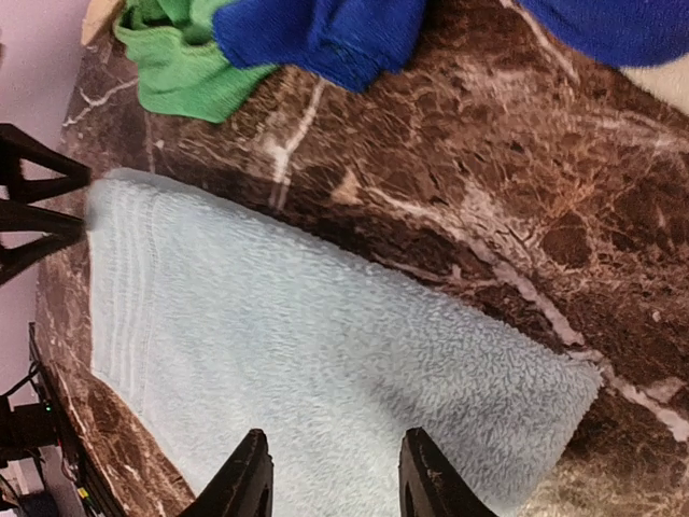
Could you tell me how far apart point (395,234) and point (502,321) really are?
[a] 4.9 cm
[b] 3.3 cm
[a] 4.9 cm

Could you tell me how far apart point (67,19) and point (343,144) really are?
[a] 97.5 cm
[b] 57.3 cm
[b] 57.3 cm

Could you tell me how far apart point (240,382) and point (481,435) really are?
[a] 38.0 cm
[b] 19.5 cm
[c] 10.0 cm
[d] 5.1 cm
[c] 10.0 cm

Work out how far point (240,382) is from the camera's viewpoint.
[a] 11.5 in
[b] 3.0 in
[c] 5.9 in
[c] 5.9 in

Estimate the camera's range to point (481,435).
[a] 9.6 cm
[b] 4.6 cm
[a] 9.6 cm

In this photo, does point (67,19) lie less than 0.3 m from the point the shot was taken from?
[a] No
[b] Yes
[a] No

